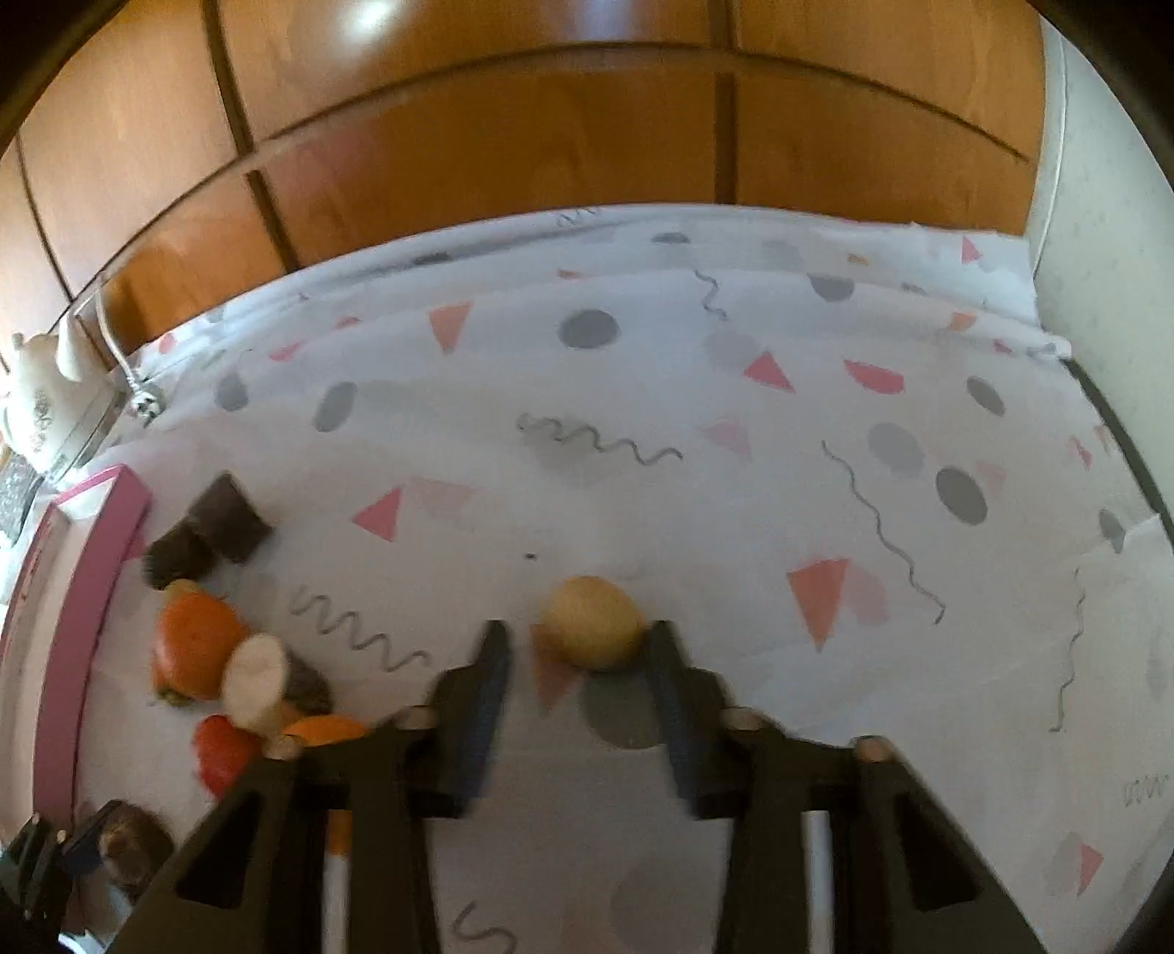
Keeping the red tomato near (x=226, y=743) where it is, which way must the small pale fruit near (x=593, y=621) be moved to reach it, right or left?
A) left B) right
A) left
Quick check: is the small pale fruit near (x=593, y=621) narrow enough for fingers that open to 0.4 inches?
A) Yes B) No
B) No
